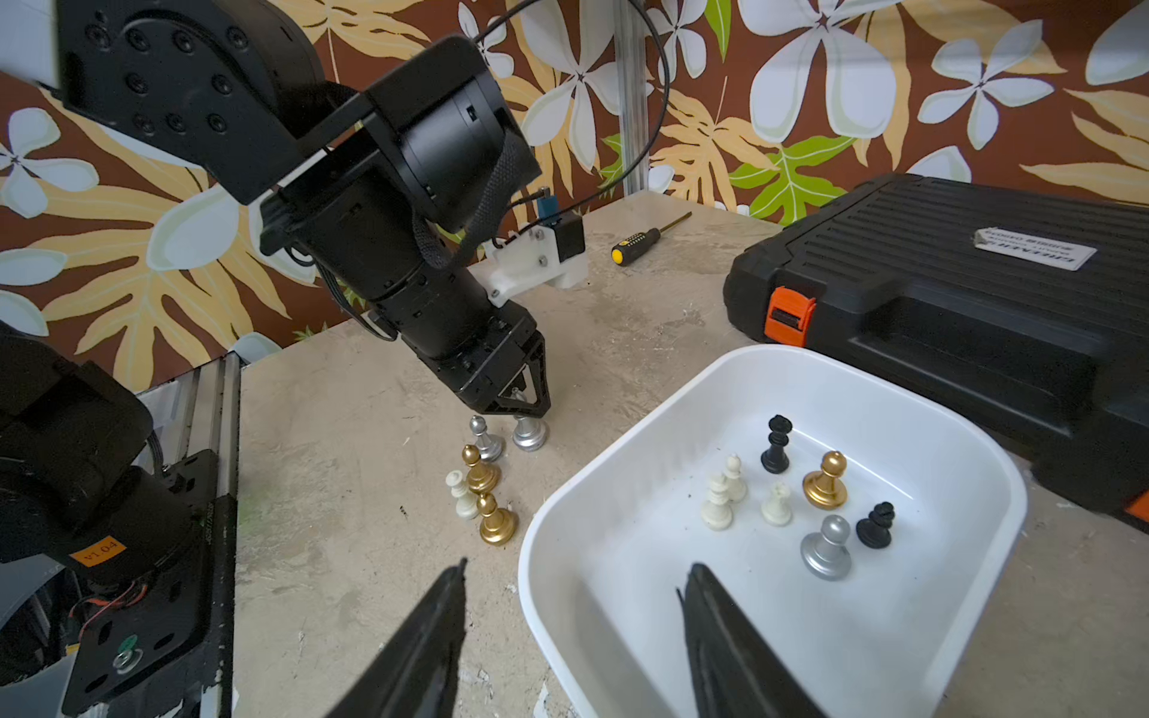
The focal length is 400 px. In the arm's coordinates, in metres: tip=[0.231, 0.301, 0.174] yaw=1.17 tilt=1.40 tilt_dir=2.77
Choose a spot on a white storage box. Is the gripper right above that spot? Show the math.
White storage box: at (621, 597)
Where the gripper would land: below the image
Offset right in the image ≈ 0.005 m
Offset up in the image ≈ 0.072 m
Image right, in the arm's axes = (cos(yaw), sin(yaw)) = (cos(1.17), sin(1.17)) = (0.390, 0.921)
Image up, in the arm's axes = (-sin(yaw), cos(yaw)) = (-0.921, 0.390)
Move = offset right × image right + offset up × image up = 0.005 × (0.390, 0.921) + 0.072 × (-0.921, 0.390) = (-0.064, 0.033) m
Goal = tip + move = (0.231, 0.301) + (-0.064, 0.033) = (0.167, 0.334) m
Length of the move = √((-0.064)² + 0.033²) = 0.072 m
Lined up (within 0.02 m)? 0.072 ≥ 0.02, so no
